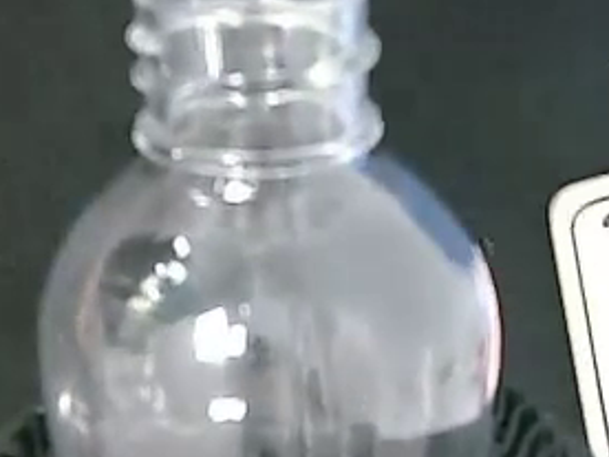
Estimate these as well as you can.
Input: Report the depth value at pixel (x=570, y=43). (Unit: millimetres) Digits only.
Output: 256
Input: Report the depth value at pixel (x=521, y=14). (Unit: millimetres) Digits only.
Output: 252
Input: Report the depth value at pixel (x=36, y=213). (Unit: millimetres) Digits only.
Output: 223
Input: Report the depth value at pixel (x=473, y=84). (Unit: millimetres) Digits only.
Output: 249
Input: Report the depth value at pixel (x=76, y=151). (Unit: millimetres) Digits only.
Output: 224
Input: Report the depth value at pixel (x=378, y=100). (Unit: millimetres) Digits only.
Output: 242
